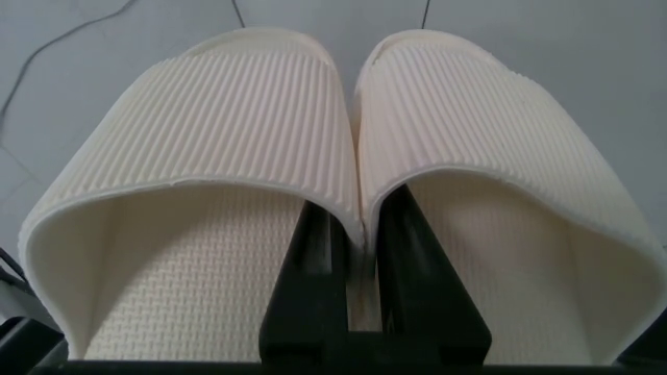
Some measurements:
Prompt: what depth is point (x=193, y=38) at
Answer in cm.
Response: 81.1

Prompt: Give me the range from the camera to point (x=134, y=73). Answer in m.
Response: 0.796

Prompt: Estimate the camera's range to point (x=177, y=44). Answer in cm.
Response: 79.9

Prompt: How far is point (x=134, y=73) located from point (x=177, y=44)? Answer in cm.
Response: 12.1

